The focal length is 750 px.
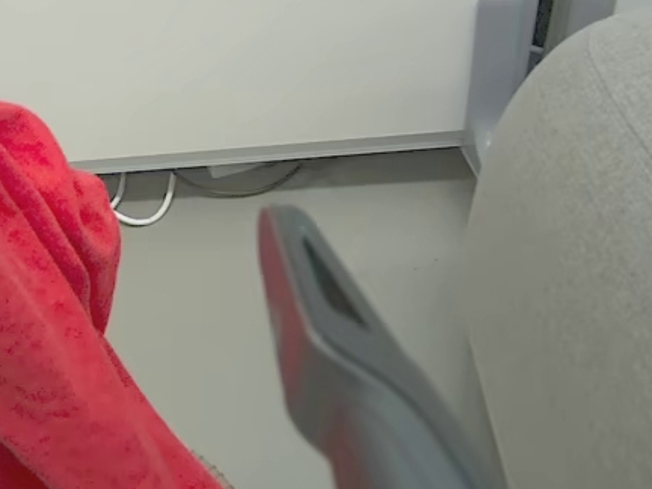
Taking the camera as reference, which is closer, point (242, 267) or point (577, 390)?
point (577, 390)

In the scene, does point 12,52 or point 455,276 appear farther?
point 455,276

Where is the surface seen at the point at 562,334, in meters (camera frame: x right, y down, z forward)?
(0.107, 0.042, 0.392)

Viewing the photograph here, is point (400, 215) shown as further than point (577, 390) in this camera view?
Yes

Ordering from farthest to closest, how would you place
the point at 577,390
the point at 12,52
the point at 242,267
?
the point at 242,267, the point at 12,52, the point at 577,390

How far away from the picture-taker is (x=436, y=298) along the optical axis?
775 mm

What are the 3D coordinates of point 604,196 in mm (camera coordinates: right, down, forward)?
(124, -23, 382)

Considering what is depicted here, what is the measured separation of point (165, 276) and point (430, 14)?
1.230ft

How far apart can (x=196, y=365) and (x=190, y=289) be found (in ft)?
0.34

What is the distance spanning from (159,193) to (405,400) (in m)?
0.83

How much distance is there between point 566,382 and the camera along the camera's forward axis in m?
0.39

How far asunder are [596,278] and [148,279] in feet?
1.68

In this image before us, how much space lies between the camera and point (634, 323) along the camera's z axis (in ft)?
1.12

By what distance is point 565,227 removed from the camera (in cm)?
40.5

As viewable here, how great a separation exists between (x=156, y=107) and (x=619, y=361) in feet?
1.80

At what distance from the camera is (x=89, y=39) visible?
0.70m

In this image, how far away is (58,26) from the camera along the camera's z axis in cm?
68.9

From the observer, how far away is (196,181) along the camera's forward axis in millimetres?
897

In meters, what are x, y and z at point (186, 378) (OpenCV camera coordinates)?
(-0.129, 0.125, 0.686)

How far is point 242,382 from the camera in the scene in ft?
2.25

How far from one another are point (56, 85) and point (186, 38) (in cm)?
15.0

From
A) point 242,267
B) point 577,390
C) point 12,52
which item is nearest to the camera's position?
point 577,390

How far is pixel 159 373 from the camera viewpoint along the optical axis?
2.259 ft
